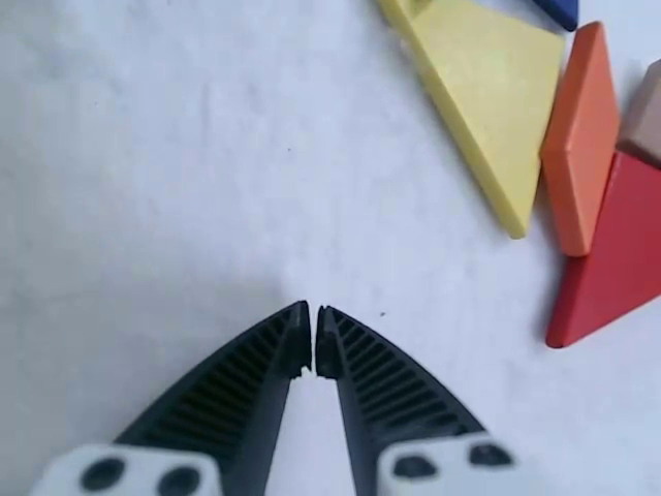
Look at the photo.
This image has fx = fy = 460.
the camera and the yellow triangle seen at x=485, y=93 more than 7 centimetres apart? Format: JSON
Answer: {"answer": true}
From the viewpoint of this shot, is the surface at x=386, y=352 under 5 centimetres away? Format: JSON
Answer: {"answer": false}
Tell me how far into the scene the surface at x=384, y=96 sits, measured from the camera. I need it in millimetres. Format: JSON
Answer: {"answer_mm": 151}
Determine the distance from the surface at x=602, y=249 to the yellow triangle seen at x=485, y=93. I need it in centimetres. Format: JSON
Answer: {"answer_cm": 6.6}
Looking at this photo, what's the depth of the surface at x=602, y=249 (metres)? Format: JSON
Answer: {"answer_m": 0.159}
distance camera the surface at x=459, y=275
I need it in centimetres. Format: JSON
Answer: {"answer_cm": 15.2}
